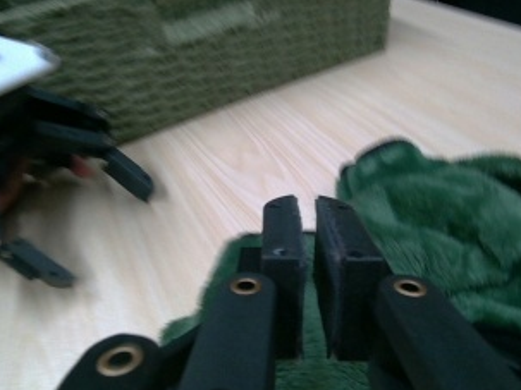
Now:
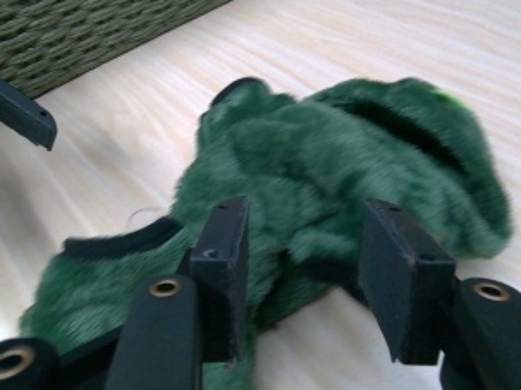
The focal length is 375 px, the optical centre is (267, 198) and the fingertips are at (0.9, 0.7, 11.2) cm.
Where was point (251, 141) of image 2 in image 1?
[414, 197]
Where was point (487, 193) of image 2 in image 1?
out of view
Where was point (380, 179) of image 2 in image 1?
out of view
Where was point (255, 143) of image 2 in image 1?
[418, 199]
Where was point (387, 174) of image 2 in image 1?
out of view
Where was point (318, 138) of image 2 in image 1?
[494, 206]
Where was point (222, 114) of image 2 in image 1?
[371, 166]
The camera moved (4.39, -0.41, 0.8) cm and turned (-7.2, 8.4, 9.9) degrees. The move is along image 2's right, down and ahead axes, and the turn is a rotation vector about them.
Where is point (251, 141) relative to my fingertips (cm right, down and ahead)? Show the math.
Match in image 1: (414, 197)
Lens distortion: small
Without the rotation = (414, 197) rotated by (7.2, -8.4, -9.9) degrees = (349, 131)
Shift in x = 349 - 251 = 98 px
Pixels from centre = 349 - 267 = 82 px
Depth = (focal length * move right - pixels from centre * move ahead) / shift = (375 * 4.39 - 82 * 0.8) / 98 = (1646.25 - 65.6) / 98 = 1580.65 / 98 = 16.1 cm
Right of the camera = (x - centre x) * depth / focal length = (251 - 267) * 16.1 / 375 = -0.7 cm
Down from the camera = (y - centre y) * depth / focal length = (141 - 198) * 16.1 / 375 = -2.4 cm
From the fingertips = (right, down, depth) - fingertips = (-0.7, -2.4, 16.1) - (0.9, 0.7, 11.2) = (-1.6, -3.1, 4.9) cm
Between the fingers? no
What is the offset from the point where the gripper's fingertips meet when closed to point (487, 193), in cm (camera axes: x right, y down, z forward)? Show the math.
Match in image 1: out of view, so can't triangulate
Depth ~ 16.3 cm
Right of the camera = (x - centre x) * depth / focal length = (487 - 267) * 16.3 / 375 = 9.6 cm
Down from the camera = (y - centre y) * depth / focal length = (193 - 198) * 16.3 / 375 = -0.2 cm
From the fingertips = (right, down, depth) - fingertips = (9.6, -0.2, 16.3) - (0.9, 0.7, 11.2) = (8.7, -0.9, 5.1) cm
Between the fingers? no
